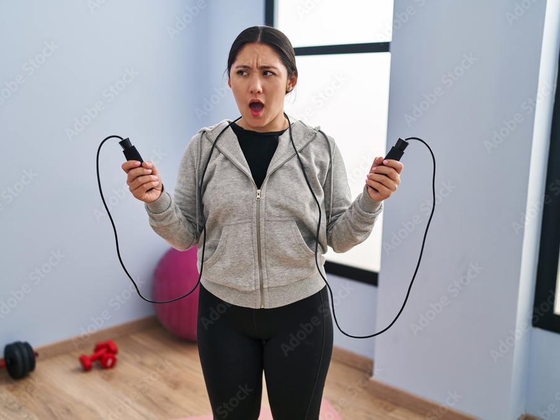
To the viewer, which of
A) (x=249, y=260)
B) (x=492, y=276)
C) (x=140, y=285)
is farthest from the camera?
(x=140, y=285)

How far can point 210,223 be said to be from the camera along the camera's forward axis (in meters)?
1.28

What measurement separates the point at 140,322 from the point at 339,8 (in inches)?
81.8

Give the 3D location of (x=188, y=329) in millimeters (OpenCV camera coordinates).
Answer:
(-499, 649, 2778)

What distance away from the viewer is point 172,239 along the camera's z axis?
4.20 feet

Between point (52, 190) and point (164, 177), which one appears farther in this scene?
point (164, 177)

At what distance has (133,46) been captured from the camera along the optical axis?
2.81 meters

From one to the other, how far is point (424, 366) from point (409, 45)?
1.34 metres

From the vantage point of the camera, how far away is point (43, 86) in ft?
8.10

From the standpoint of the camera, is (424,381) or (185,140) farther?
(185,140)

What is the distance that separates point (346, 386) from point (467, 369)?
0.61 m

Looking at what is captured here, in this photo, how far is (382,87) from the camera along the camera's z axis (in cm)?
246

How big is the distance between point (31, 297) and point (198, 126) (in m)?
1.38

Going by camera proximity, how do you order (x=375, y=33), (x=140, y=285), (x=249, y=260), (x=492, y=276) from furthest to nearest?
(x=140, y=285), (x=375, y=33), (x=492, y=276), (x=249, y=260)

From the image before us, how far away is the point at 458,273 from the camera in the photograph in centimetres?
205

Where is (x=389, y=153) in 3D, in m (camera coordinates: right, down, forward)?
(0.25, -0.13, 1.19)

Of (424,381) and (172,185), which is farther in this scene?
(172,185)

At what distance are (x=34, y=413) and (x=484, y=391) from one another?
6.01 feet

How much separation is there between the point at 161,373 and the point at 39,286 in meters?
0.76

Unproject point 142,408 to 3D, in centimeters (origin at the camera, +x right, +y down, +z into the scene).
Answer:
(-60, 86, 221)

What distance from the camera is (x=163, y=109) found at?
2.99m

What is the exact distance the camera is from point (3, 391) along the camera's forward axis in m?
2.29

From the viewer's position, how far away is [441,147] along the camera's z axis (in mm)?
2049
